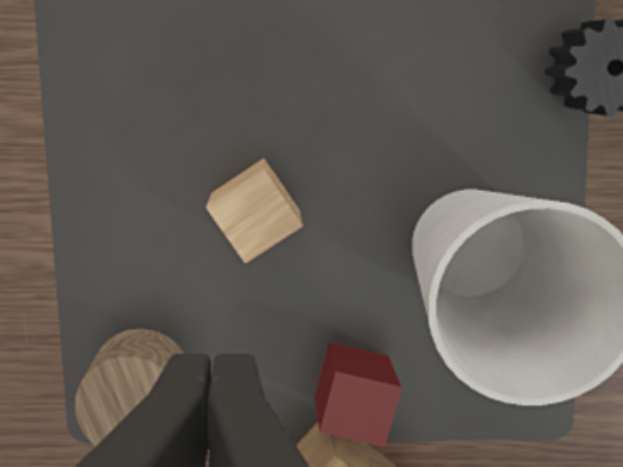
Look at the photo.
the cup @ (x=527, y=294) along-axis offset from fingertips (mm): 193
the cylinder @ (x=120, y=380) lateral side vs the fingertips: left
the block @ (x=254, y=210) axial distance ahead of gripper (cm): 18.0
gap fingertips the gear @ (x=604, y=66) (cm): 26.9
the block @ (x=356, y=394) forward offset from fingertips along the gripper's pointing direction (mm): 184
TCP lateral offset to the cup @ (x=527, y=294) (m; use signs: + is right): 0.150
